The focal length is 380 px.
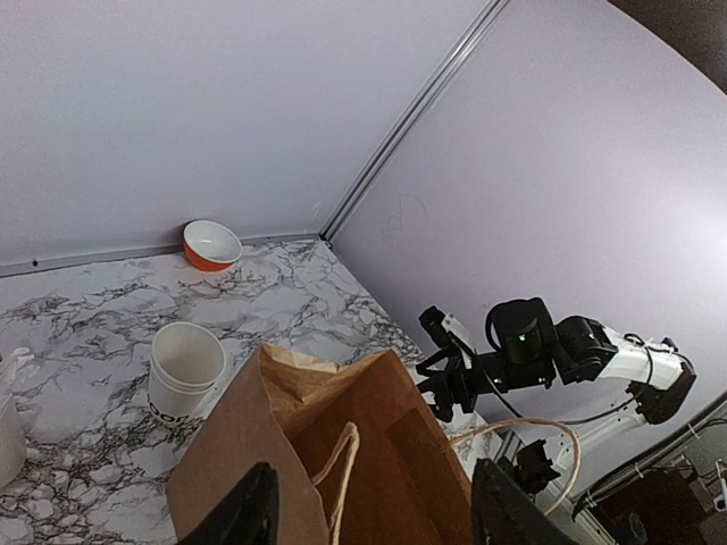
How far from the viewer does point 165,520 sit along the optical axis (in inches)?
13.25

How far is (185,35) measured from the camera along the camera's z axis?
404mm

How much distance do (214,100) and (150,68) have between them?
12.8 cm

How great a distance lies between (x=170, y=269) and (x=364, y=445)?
504 mm

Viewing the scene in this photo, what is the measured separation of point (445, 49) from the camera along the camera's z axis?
2.600 feet

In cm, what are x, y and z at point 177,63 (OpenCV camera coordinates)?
(-26.7, -30.1, 42.9)

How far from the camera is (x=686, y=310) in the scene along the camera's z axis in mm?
623

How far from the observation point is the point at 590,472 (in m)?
0.771

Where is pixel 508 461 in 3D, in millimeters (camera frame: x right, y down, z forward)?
(317, 417, 776)

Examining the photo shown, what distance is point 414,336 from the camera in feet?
3.245

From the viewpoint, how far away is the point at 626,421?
1.719ft

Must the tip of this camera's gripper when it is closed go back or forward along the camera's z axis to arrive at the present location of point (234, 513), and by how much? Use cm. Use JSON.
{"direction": "back", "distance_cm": 2.7}

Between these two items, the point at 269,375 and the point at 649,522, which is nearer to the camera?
the point at 269,375

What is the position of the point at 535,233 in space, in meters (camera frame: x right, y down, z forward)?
(0.367, -0.103, 0.795)

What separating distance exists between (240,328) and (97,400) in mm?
283

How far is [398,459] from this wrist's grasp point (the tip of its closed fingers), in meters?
0.207

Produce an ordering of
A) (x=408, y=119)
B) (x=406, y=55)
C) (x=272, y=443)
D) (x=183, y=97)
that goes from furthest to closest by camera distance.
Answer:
1. (x=408, y=119)
2. (x=406, y=55)
3. (x=183, y=97)
4. (x=272, y=443)

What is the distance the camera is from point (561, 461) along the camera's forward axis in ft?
1.926

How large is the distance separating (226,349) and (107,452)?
26.4cm

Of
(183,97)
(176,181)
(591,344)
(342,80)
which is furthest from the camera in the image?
(342,80)

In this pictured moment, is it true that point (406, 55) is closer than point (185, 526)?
No

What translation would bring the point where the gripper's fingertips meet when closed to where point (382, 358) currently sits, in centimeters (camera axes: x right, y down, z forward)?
(0.8, 0.9, 20.7)

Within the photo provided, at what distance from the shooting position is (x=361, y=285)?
97.5cm

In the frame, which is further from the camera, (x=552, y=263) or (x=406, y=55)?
(x=552, y=263)

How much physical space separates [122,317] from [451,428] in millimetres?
657

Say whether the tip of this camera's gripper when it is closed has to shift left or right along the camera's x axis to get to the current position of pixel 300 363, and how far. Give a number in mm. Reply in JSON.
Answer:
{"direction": "left", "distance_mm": 47}

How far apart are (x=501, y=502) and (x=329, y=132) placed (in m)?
0.799
